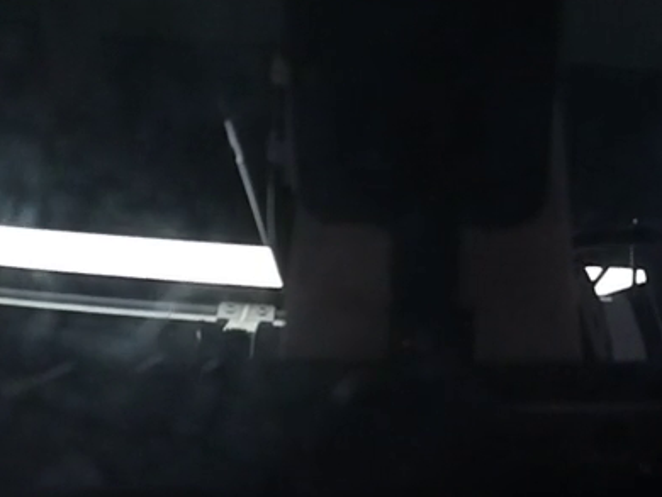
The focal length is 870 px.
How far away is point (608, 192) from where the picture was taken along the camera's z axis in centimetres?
11.9

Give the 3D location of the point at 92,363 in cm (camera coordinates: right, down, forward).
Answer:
(-3.4, 1.7, 12.2)

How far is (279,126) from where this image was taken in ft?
0.402

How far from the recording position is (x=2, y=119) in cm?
12.8

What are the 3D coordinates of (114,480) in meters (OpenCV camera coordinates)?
(-0.030, 0.033, 0.118)

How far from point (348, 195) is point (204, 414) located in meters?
0.036

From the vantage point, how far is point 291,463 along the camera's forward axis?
0.117 m

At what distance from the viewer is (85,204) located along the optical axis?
0.126 m

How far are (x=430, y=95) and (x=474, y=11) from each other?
0.015 metres

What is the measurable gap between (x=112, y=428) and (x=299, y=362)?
0.028 metres

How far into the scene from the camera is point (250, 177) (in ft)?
0.402

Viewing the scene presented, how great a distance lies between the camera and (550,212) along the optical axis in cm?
11.9

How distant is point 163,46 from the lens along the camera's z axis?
12.6 cm

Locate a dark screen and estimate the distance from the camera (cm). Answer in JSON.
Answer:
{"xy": [391, 192], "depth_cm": 12.0}
